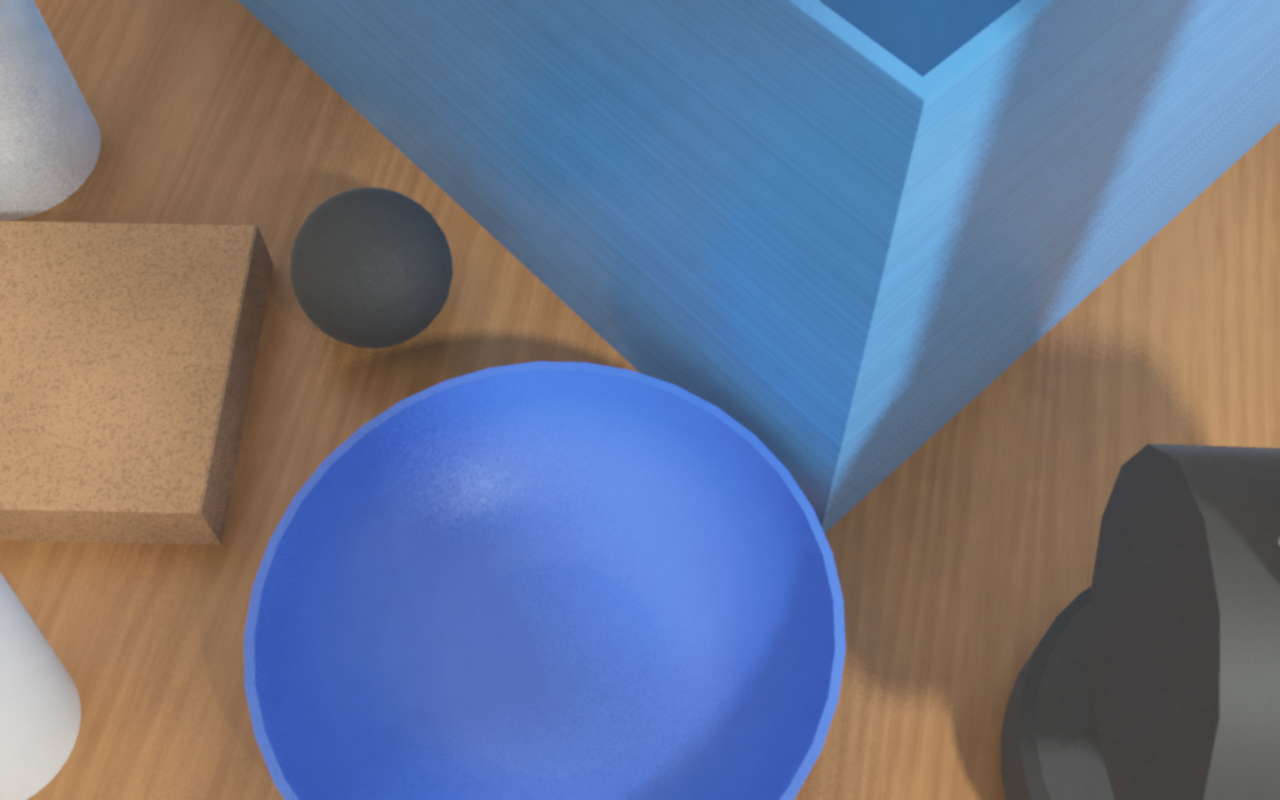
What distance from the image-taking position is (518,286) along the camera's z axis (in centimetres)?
53.7

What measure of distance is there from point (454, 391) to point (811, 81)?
0.186 meters

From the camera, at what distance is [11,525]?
47.6 centimetres

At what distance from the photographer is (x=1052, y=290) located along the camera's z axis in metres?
0.487

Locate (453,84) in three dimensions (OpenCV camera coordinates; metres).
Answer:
(-0.063, -0.107, 0.484)

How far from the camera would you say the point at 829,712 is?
0.407 m

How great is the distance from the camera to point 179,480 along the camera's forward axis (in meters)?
0.469

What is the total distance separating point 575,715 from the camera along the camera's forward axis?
0.452 m

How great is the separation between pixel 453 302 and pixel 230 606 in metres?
0.137

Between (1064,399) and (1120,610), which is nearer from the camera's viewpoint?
(1120,610)

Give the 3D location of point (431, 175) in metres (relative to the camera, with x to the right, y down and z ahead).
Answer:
(-0.082, -0.088, 0.559)

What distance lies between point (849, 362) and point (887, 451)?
9.0 cm

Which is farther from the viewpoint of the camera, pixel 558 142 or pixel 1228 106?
pixel 1228 106

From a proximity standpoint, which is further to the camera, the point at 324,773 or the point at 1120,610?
the point at 324,773

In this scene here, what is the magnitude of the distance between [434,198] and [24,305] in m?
0.154

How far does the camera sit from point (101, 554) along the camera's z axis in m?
0.485

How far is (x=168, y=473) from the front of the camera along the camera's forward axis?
0.470 metres
